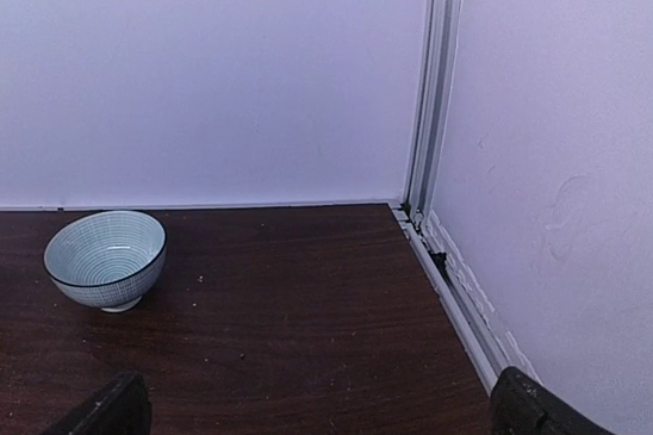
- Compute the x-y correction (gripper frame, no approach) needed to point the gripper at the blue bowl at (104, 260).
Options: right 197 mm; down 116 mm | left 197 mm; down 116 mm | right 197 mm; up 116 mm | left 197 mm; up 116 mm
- left 197 mm; down 116 mm
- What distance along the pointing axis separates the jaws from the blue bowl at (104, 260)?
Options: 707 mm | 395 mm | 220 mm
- 220 mm
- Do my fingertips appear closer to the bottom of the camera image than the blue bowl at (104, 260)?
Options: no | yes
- yes
